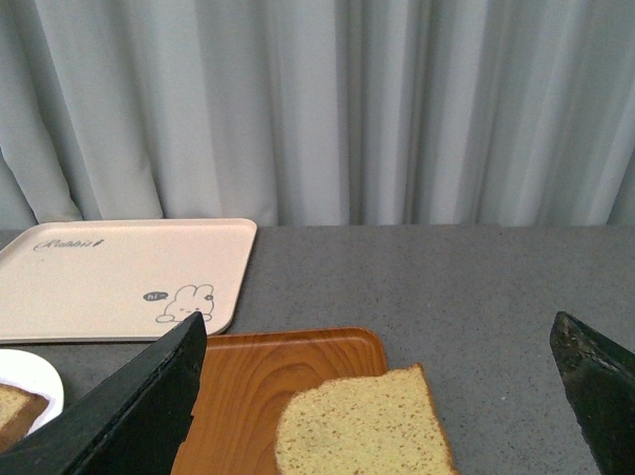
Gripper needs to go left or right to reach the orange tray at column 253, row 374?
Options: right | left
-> left
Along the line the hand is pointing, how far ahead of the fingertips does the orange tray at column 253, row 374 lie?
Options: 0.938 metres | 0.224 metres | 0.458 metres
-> 0.224 metres
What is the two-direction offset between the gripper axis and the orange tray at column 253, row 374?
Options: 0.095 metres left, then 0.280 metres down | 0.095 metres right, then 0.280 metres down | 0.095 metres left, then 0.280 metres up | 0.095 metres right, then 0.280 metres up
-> 0.095 metres left, then 0.280 metres down
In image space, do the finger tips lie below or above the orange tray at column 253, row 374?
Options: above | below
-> above
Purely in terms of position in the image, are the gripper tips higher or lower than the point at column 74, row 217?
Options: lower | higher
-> lower
